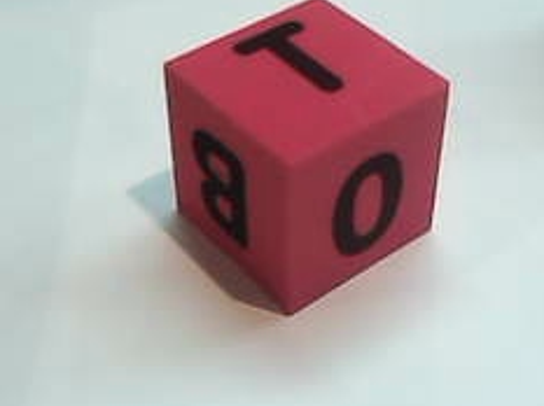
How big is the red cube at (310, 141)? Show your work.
Actual size ≈ 6.9 cm
Endpoints: (242, 30), (381, 257)
Size in pixels = √((381 - 242)² + (257 - 30)²) = 266 px
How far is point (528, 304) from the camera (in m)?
0.267
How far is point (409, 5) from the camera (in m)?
0.376
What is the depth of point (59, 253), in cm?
28.3
